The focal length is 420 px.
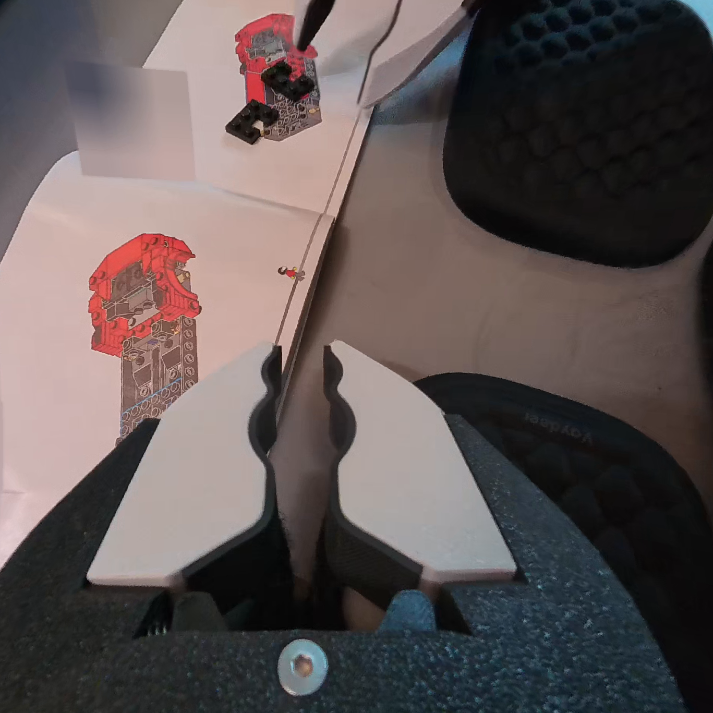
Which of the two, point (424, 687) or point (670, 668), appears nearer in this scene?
point (424, 687)

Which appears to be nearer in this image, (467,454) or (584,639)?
(584,639)

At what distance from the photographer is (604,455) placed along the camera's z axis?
0.520 ft

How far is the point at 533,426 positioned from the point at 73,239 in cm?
19.9

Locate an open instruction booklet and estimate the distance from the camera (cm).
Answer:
(63, 265), 16.5 cm

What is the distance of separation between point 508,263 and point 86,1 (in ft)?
0.932

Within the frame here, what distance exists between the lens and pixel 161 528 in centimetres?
6.6

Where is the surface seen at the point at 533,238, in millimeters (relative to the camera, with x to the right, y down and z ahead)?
(79, -53, 208)

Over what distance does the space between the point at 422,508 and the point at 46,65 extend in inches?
11.61

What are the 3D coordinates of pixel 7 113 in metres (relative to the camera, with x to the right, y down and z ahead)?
(-0.181, -0.125, 0.201)

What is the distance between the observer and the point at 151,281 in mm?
167

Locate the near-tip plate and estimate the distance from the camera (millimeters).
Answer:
(288, 81), 228 millimeters

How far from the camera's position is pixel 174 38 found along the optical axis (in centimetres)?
23.4

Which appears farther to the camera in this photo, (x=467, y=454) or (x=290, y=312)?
(x=290, y=312)

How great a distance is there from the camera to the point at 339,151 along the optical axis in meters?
0.218

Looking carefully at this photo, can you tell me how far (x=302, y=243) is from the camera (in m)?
0.180

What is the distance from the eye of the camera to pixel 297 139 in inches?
8.56

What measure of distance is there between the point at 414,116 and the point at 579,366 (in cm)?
15.3

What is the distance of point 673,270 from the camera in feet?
0.716
